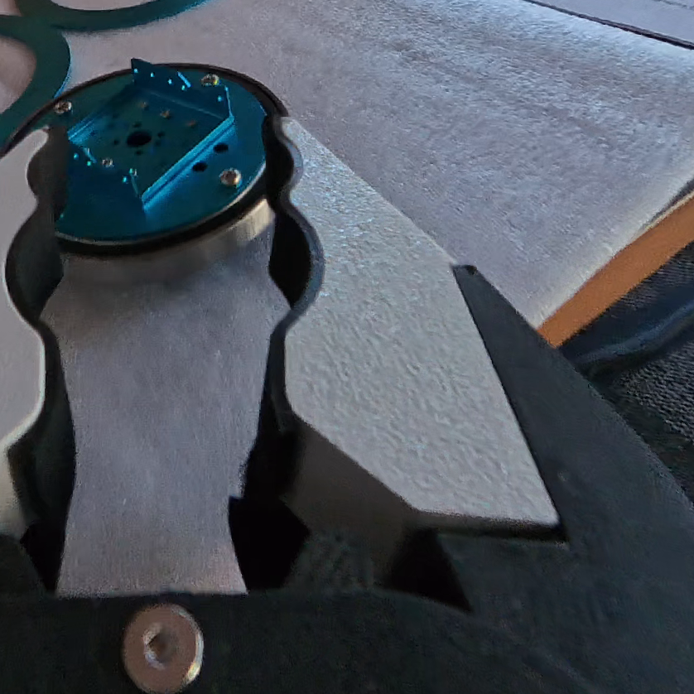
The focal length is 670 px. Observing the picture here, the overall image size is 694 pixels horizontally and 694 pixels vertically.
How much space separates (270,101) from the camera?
0.676 feet

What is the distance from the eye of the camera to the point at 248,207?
174 millimetres

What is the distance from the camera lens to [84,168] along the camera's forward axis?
173 mm

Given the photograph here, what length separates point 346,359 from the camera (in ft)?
0.277

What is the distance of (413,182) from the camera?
206 millimetres

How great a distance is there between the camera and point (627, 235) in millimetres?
196

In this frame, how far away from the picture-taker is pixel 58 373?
0.076 meters

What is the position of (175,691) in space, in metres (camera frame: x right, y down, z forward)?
(-0.014, 0.024, 0.055)

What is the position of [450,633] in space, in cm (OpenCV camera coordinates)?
(0.6, 2.0, 6.1)

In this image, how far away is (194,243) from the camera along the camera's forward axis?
167 mm

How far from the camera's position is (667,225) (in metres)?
0.217
